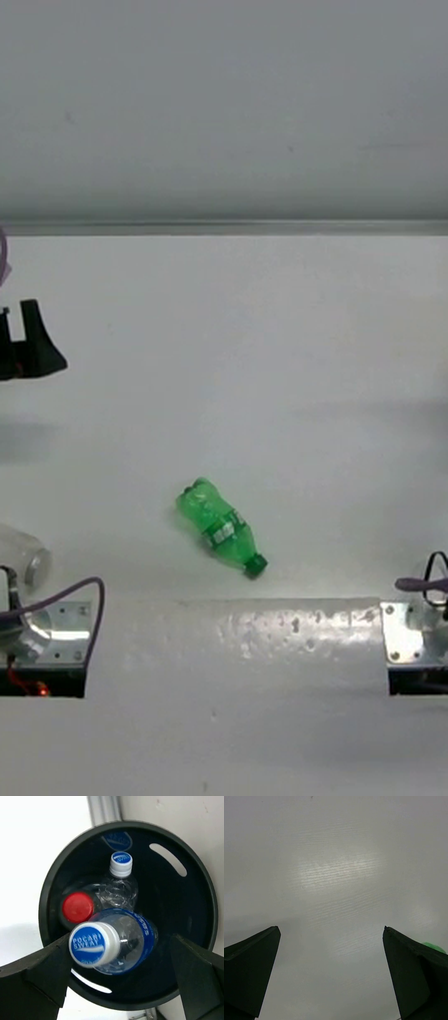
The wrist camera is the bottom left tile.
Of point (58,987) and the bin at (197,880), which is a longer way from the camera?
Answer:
The bin at (197,880)
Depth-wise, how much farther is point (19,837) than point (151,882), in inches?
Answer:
About 4.7 inches
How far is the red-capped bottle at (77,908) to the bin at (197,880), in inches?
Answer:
About 5.7 inches
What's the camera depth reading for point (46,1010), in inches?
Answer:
About 3.7 inches
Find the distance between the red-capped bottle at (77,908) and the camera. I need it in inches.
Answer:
About 7.4 inches
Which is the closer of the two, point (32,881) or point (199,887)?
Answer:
Point (199,887)
